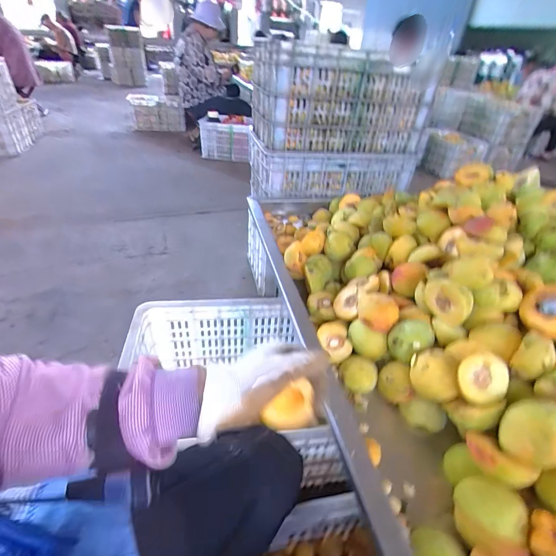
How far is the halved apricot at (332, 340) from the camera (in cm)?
50.9
